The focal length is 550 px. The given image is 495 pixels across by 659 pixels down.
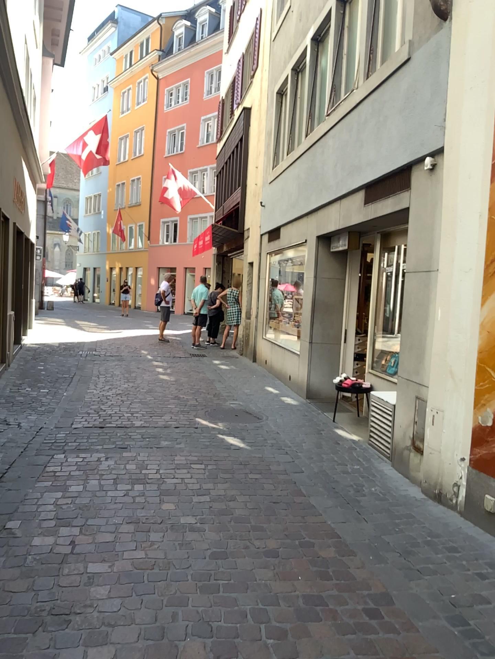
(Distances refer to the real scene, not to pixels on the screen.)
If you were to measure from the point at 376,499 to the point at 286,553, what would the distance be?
1.16 meters

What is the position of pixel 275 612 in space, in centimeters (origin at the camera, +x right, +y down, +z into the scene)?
(12, 125, 243)

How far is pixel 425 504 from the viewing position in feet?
12.7

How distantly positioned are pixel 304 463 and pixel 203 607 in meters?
2.36

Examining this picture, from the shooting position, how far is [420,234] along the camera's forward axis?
4406 millimetres

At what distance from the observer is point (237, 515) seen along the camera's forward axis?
3.49 m

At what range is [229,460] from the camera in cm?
459

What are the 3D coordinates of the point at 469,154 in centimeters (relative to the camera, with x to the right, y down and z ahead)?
(147, -116, 368)

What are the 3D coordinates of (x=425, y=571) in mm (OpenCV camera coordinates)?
(935, 1292, 2920)

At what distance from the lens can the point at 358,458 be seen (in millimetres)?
4906

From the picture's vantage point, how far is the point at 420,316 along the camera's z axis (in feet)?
14.5

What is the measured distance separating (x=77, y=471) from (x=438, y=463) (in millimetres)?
2624

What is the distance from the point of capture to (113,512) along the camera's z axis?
11.1ft

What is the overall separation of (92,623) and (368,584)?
1323mm

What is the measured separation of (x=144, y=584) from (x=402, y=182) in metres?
3.88

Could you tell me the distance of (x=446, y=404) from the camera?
3.86 metres

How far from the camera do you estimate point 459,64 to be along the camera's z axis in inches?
147

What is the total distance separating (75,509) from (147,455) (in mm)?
1173
